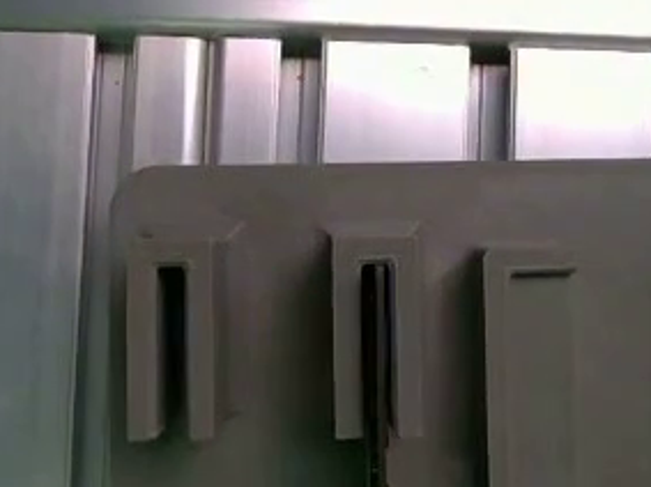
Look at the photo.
How far back from the lens is the surface at [249, 288] (cm)? Leave out the unit. 18.2
How far is the surface at [495, 329] from where the picture was taken (cm)? Leave out the unit. 17.5
How far apart, point to point, are the ram near [378, 403] and the surface at [603, 189] (cm)? Leave out the unit. 6.2
If I drew a straight line from the surface at [265, 26] to the surface at [495, 329], how long would it be (cm)? Leave out the unit. 7.7
